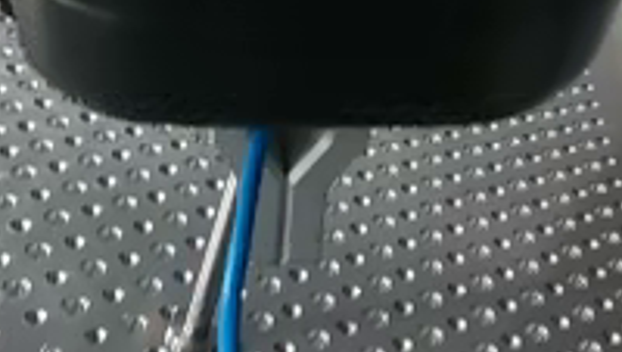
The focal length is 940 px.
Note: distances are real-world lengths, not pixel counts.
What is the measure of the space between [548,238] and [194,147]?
0.511 ft

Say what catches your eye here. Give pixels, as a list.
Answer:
- plain post (209, 263)

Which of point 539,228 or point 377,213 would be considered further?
point 539,228

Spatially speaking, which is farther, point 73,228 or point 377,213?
point 377,213

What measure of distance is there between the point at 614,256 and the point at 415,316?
117 millimetres

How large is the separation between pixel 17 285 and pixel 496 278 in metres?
0.19

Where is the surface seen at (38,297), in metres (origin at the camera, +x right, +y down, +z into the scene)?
(-0.088, 0.039, 0.297)

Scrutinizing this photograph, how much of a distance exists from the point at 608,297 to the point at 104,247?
0.20 m

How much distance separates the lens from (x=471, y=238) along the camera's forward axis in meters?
0.40

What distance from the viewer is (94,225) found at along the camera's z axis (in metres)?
0.33

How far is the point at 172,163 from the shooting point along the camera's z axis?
380mm

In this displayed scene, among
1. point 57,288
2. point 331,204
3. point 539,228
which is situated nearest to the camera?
point 57,288

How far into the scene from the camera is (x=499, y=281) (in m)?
0.38

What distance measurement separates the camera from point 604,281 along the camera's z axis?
40.0 centimetres

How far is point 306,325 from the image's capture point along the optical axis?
0.33 meters

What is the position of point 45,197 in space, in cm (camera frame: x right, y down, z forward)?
(-9.8, 0.8, 34.2)

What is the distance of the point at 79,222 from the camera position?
33.3cm

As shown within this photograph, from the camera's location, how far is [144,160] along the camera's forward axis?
37.6cm
